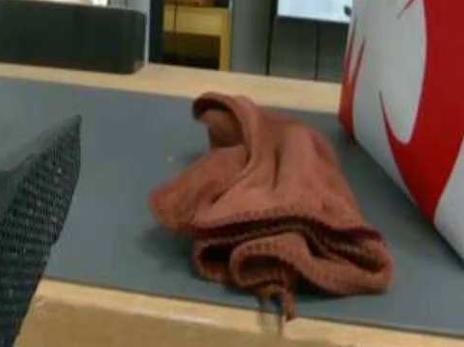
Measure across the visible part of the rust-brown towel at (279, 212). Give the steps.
True span ≈ 13.5 cm
Endpoints: (188, 168), (391, 268)
Span in the image = √((391 - 188)² + (268 - 168)²) = 226 px
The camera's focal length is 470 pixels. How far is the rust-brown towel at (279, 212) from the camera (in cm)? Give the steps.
Distance = focal length · true span / span in the image = 470 · 13.5 / 226 = 28.1 cm
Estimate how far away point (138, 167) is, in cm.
43.0
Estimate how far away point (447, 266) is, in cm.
32.5
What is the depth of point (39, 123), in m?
0.502
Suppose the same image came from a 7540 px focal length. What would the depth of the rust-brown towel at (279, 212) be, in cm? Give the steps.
Distance = focal length · true span / span in the image = 7540 · 13.5 / 226 = 450.4 cm
